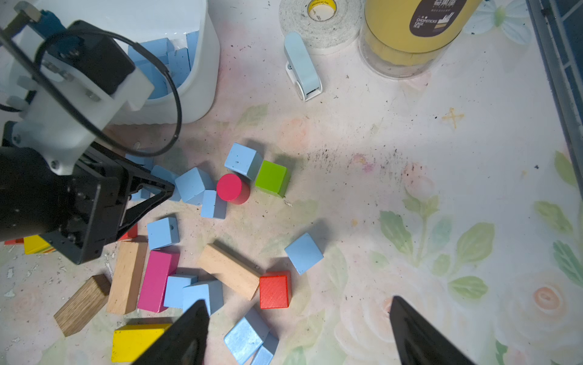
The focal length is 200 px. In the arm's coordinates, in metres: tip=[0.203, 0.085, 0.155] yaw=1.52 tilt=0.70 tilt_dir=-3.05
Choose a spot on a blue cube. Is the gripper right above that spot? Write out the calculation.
Blue cube: at (304, 254)
Where the gripper would land: (309, 270)
Error right in the picture ≈ -0.005 m
Error up in the picture ≈ 0.015 m
Picture right, in the arm's axes = (cos(yaw), sin(yaw)) = (cos(1.52), sin(1.52)) = (0.051, 0.999)
Picture up, in the arm's axes = (-sin(yaw), cos(yaw)) = (-0.999, 0.051)
Move = error right * picture right + error up * picture up = -0.005 * (0.051, 0.999) + 0.015 * (-0.999, 0.051) = (-0.015, -0.004) m
New position = tip + move = (0.203, 0.085) + (-0.015, -0.004) = (0.188, 0.081) m
Length of the move = sqrt((-0.015)^2 + (-0.004)^2) = 0.016 m
Lined up (within 0.02 m)? 0.016 < 0.02, so yes
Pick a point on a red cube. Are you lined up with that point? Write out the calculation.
Red cube: at (274, 282)
Where the gripper would land: (309, 270)
Error right in the picture ≈ -0.035 m
Error up in the picture ≈ -0.012 m
Picture right, in the arm's axes = (cos(yaw), sin(yaw)) = (cos(1.52), sin(1.52)) = (0.051, 0.999)
Picture up, in the arm's axes = (-sin(yaw), cos(yaw)) = (-0.999, 0.051)
Move = error right * picture right + error up * picture up = -0.035 * (0.051, 0.999) + (-0.012) * (-0.999, 0.051) = (0.010, -0.036) m
New position = tip + move = (0.203, 0.085) + (0.010, -0.036) = (0.213, 0.049) m
Length of the move = sqrt(0.010^2 + (-0.036)^2) = 0.037 m
Lined up (within 0.02 m)? 0.037 >= 0.02, so no
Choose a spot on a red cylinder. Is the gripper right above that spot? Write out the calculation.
Red cylinder: at (233, 190)
Where the gripper would land: (309, 270)
Error right in the picture ≈ -0.085 m
Error up in the picture ≈ 0.078 m
Picture right, in the arm's axes = (cos(yaw), sin(yaw)) = (cos(1.52), sin(1.52)) = (0.051, 0.999)
Picture up, in the arm's axes = (-sin(yaw), cos(yaw)) = (-0.999, 0.051)
Move = error right * picture right + error up * picture up = -0.085 * (0.051, 0.999) + 0.078 * (-0.999, 0.051) = (-0.082, -0.081) m
New position = tip + move = (0.203, 0.085) + (-0.082, -0.081) = (0.121, 0.004) m
Length of the move = sqrt((-0.082)^2 + (-0.081)^2) = 0.115 m
Lined up (within 0.02 m)? 0.115 >= 0.02, so no
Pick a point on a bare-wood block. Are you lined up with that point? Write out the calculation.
Bare-wood block: at (88, 300)
Where the gripper would land: (309, 270)
Error right in the picture ≈ -0.261 m
Error up in the picture ≈ -0.040 m
Picture right, in the arm's axes = (cos(yaw), sin(yaw)) = (cos(1.52), sin(1.52)) = (0.051, 0.999)
Picture up, in the arm's axes = (-sin(yaw), cos(yaw)) = (-0.999, 0.051)
Move = error right * picture right + error up * picture up = -0.261 * (0.051, 0.999) + (-0.040) * (-0.999, 0.051) = (0.027, -0.263) m
New position = tip + move = (0.203, 0.085) + (0.027, -0.263) = (0.230, -0.178) m
Length of the move = sqrt(0.027^2 + (-0.263)^2) = 0.264 m
Lined up (within 0.02 m)? 0.264 >= 0.02, so no
